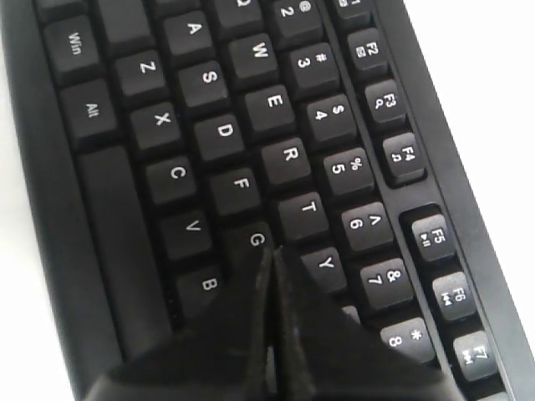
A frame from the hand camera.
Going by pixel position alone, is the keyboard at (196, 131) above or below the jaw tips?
above

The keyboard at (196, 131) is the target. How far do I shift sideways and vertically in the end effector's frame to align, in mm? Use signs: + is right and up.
(-25, 42)

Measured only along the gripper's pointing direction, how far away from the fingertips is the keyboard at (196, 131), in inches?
1.4

